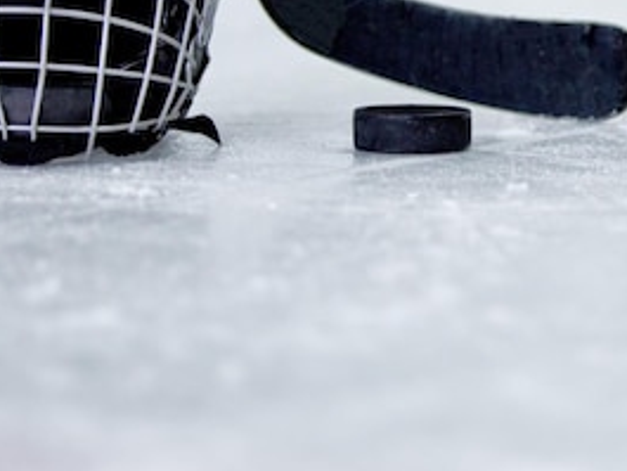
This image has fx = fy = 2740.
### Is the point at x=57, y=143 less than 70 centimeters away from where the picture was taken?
no

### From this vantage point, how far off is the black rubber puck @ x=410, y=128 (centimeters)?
181.9 centimeters

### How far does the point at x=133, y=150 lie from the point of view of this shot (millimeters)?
1767 millimeters

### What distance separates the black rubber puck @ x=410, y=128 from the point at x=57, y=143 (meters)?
0.237 meters

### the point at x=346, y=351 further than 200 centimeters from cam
no

